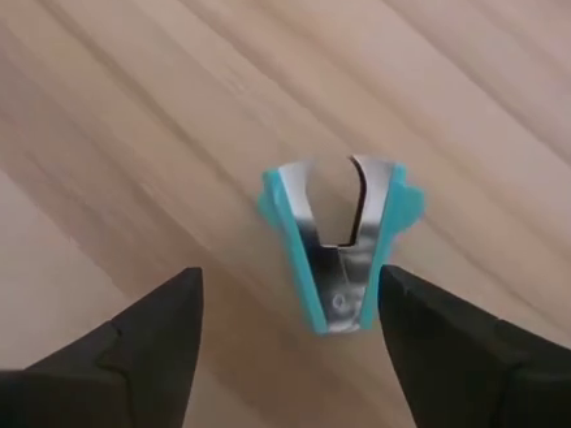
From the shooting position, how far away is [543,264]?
160 millimetres

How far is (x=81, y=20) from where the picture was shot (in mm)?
151

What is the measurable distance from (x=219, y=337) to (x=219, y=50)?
0.104 meters

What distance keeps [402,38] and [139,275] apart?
0.134 metres

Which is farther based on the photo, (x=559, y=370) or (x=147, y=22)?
(x=147, y=22)

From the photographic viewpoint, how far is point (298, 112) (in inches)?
6.18

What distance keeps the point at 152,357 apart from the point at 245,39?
129 millimetres

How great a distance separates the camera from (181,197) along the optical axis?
0.144 meters

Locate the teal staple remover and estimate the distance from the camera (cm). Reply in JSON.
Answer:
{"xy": [340, 282], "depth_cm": 13.4}

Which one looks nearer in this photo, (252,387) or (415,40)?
(252,387)

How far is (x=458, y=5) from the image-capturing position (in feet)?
0.580

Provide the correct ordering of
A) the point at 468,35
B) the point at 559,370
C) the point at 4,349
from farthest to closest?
the point at 468,35
the point at 4,349
the point at 559,370

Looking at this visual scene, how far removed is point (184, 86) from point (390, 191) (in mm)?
82

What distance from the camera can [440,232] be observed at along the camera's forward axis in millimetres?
156

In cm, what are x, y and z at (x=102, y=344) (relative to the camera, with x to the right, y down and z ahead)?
(-2.8, 2.0, 6.3)

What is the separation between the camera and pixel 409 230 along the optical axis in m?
0.155

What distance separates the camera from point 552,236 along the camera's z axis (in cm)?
16.3

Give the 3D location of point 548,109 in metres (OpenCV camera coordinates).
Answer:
(0.103, -0.041, 0.174)
